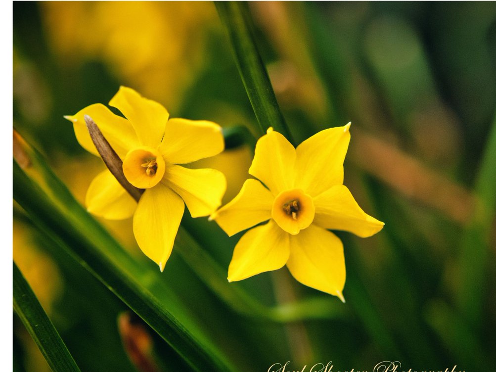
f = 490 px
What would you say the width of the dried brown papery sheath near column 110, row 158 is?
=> 0.3 cm or so.
